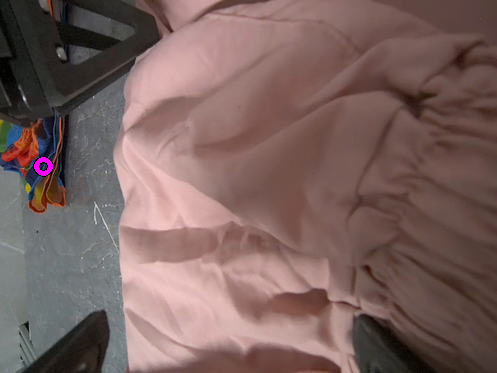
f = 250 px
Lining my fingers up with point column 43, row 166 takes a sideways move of 235mm to the left.
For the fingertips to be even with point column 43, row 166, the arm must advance 233mm.
